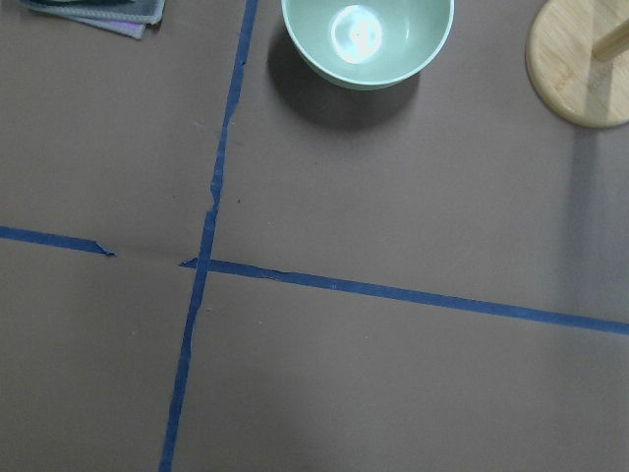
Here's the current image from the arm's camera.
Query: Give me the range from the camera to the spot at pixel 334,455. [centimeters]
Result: 38.1cm.
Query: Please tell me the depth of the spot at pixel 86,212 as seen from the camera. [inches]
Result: 15.0in.
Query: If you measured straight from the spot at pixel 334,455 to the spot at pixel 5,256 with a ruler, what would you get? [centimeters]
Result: 32.0cm.
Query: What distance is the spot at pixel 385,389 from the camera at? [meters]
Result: 0.387m.
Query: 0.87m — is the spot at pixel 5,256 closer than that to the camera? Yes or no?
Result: Yes.
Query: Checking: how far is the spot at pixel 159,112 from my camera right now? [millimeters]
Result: 389mm.
